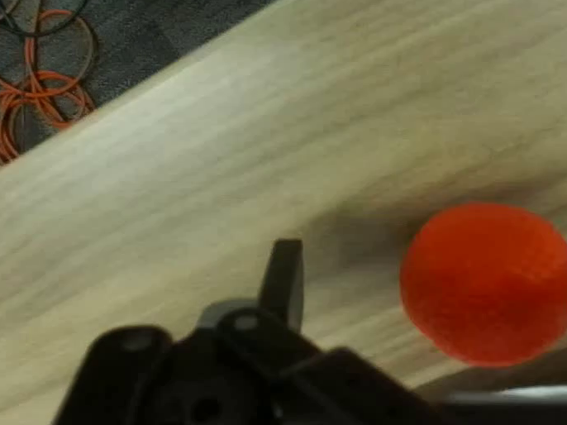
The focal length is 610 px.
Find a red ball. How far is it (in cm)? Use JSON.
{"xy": [487, 268], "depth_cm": 13.8}
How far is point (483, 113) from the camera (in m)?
0.170
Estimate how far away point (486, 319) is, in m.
0.142
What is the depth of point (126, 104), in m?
0.173
